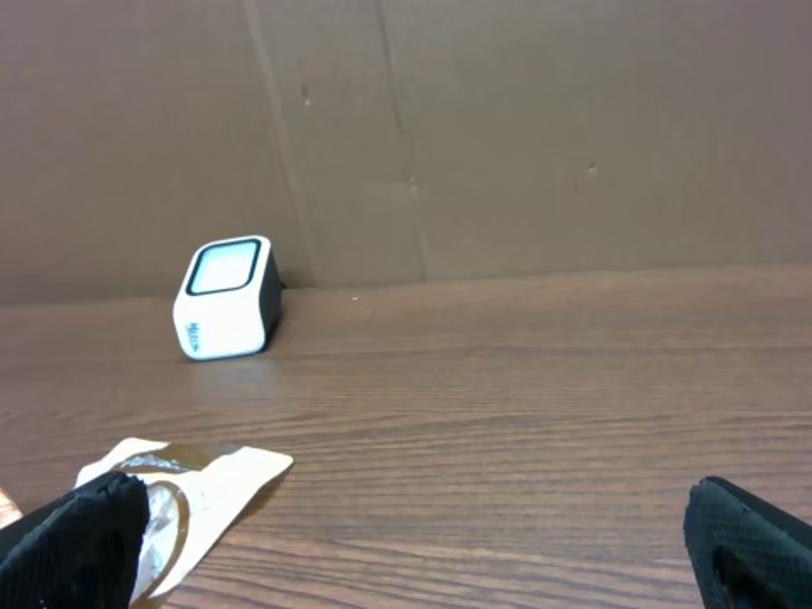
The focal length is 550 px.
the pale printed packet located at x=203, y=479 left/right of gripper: Left.
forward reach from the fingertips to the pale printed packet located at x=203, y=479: 23 cm.
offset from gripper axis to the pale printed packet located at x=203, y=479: Left: 16 cm, down: 21 cm.
